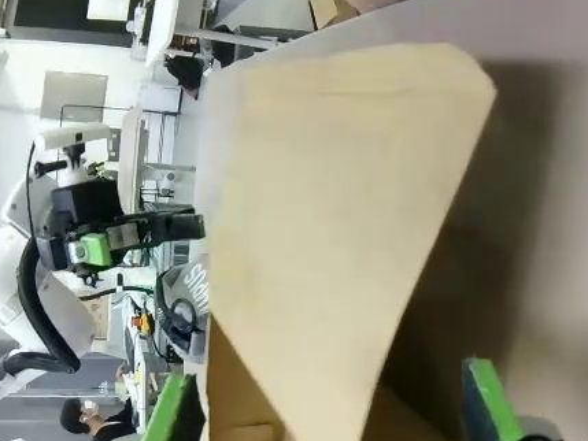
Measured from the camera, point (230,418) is 42.7 cm away.
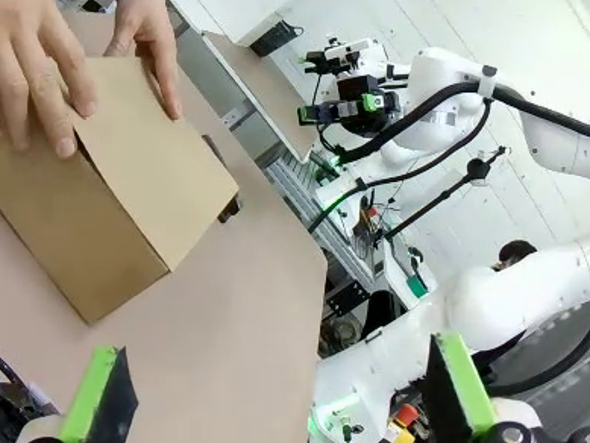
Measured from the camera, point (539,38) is 299.6 cm away.
